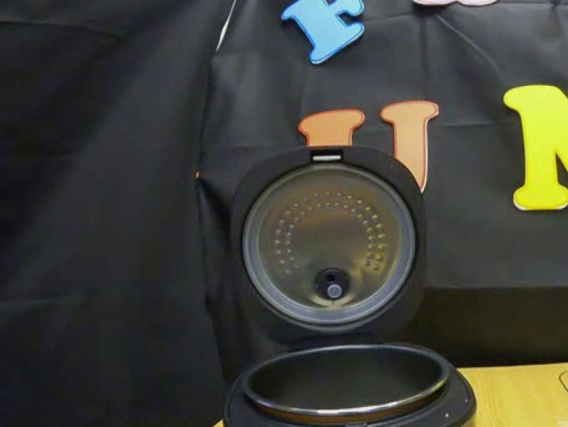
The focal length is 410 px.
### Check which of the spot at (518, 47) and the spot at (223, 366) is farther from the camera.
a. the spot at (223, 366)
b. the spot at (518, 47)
a

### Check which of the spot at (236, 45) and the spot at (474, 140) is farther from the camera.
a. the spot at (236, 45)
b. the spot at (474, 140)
a

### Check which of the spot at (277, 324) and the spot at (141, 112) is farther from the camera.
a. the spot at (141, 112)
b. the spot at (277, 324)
a

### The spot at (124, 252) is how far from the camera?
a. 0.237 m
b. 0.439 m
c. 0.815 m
c

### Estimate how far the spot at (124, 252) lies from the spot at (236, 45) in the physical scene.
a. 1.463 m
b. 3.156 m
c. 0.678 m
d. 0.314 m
c

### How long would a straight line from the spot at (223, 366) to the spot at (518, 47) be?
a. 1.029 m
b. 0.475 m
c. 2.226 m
a

